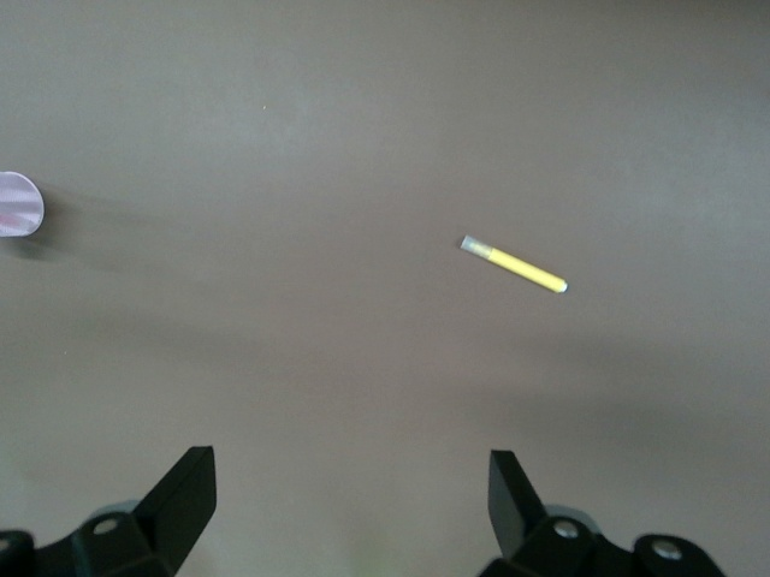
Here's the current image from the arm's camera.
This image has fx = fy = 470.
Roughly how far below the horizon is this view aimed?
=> 78°
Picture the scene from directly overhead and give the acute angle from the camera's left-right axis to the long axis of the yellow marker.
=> 24°
